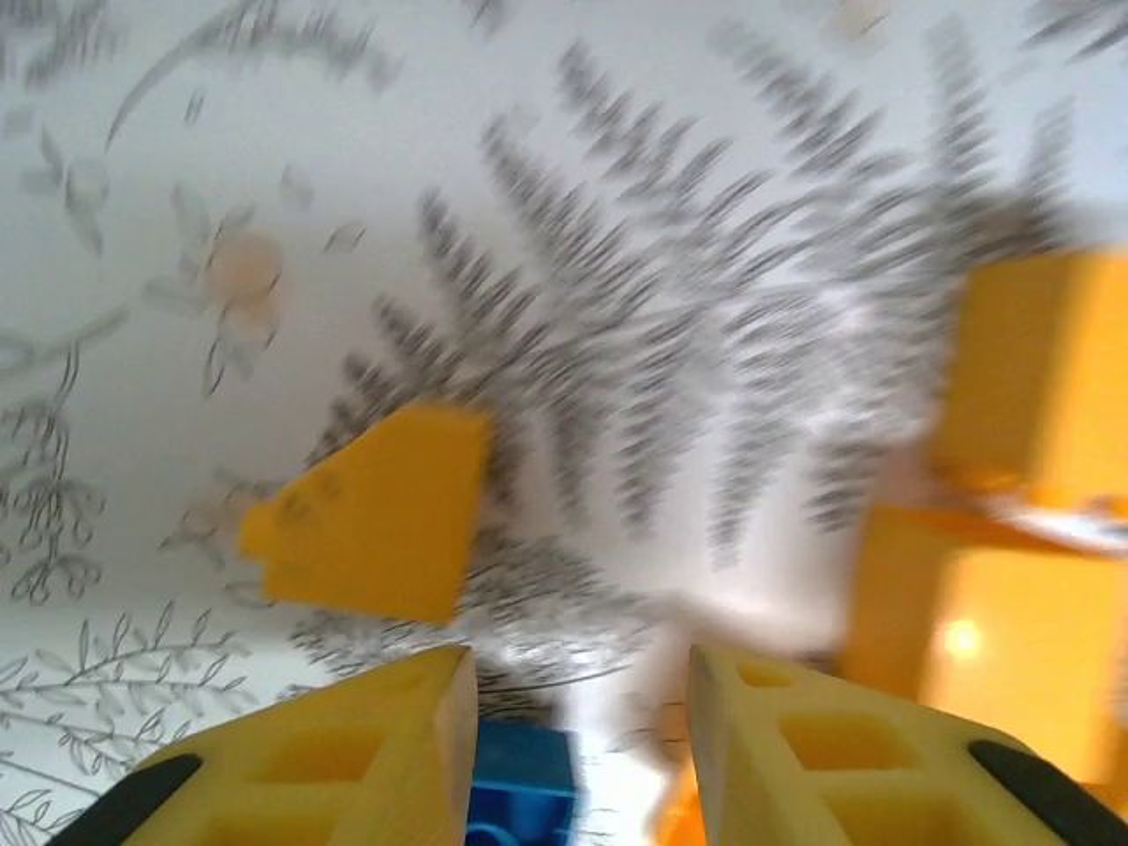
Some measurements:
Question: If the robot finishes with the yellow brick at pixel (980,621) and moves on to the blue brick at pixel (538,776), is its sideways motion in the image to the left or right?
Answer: left

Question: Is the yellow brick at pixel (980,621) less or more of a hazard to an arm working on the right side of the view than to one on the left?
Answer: more

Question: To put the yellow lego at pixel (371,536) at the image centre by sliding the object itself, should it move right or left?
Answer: right

